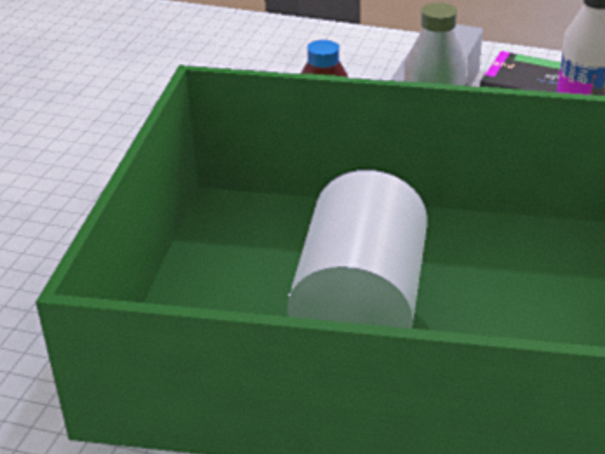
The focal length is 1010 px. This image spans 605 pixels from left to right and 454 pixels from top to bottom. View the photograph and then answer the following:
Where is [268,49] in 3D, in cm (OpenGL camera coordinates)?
(-3.7, 19.7, -112.6)

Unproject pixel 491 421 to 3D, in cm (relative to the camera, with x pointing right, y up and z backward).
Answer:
(11.3, -11.6, -60.2)

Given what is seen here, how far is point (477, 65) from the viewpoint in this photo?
1.058 meters

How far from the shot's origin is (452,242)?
0.833 m

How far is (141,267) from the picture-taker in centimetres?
77.2

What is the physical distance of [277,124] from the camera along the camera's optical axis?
0.852 meters

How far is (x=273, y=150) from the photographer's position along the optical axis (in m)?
0.869

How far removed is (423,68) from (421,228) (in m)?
0.179

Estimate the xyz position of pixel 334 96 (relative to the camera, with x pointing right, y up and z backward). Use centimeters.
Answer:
(2.7, 10.7, -82.6)

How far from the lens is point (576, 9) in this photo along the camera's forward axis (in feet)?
8.703

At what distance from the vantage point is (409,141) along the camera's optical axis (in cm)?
83.8

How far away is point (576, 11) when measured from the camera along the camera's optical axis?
2.644 metres

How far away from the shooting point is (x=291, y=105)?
33.01 inches
